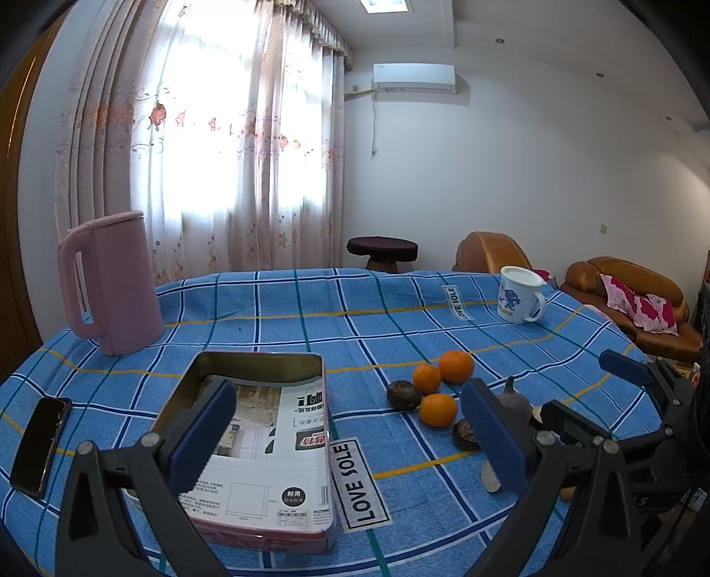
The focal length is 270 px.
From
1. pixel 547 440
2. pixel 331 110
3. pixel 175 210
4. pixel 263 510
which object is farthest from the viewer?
pixel 331 110

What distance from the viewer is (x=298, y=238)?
1993mm

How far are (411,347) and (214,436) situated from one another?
0.345 metres

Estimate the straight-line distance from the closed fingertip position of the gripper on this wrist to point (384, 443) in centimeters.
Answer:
14.4

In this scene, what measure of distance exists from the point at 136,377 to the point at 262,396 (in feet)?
0.609

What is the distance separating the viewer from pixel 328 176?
7.280 ft

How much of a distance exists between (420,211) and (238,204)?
5.773ft

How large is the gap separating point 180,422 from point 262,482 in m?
0.154

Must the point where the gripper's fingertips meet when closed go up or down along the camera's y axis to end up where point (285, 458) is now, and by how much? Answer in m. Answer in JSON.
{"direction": "down", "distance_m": 0.102}

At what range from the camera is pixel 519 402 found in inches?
8.43

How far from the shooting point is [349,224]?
2.701 metres

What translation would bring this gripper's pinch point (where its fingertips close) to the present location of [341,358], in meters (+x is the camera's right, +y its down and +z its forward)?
(-0.007, 0.039, 0.231)

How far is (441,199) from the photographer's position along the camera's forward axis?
2.349 meters

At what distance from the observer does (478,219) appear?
90.08 inches

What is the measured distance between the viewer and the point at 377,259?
2217 mm

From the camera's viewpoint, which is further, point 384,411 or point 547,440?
point 384,411

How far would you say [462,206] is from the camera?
7.551 feet

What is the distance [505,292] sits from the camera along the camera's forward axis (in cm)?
48.4

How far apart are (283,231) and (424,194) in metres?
1.430

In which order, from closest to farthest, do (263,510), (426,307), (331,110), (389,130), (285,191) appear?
(263,510)
(426,307)
(285,191)
(331,110)
(389,130)

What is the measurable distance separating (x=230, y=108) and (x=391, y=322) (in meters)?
1.351

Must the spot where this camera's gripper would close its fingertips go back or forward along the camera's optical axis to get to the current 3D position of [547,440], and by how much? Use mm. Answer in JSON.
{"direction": "back", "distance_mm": 72}

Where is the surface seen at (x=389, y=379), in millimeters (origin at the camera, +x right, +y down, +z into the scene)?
(52, 93, 320)

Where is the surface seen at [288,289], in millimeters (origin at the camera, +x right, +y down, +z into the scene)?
(-108, -26, 492)

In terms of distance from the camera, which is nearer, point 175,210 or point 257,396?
point 257,396

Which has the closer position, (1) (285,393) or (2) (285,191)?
(1) (285,393)

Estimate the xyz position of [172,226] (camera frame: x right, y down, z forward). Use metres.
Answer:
(-0.752, -0.334, 0.959)
